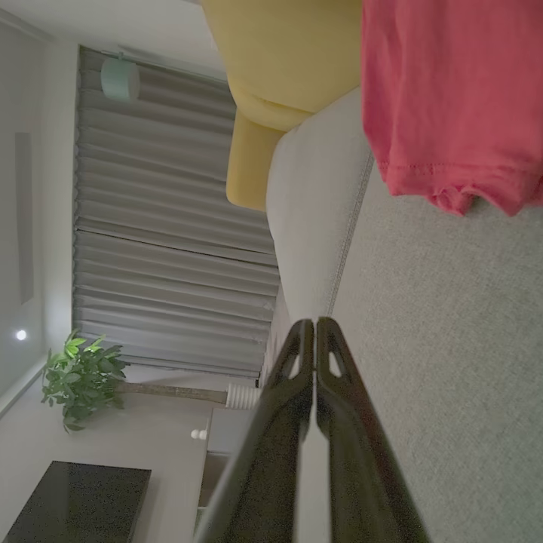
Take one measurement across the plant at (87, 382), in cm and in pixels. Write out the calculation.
Actual span ≈ 65.9 cm
Edge pixels: (61, 351), (110, 408)
Span in pixels = sqrt((110 - 61)^2 + (408 - 351)^2) = 75 px
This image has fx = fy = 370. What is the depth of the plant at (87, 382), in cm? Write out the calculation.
Depth = focal length * actual span / span in pixels = 370 * 65.9 / 75 = 325.1 cm
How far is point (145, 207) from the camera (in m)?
3.481
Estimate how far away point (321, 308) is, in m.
0.641
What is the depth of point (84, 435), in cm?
299.2
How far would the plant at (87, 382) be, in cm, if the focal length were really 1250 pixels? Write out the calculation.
Depth = focal length * actual span / span in pixels = 1250 * 65.9 / 75 = 1098.3 cm
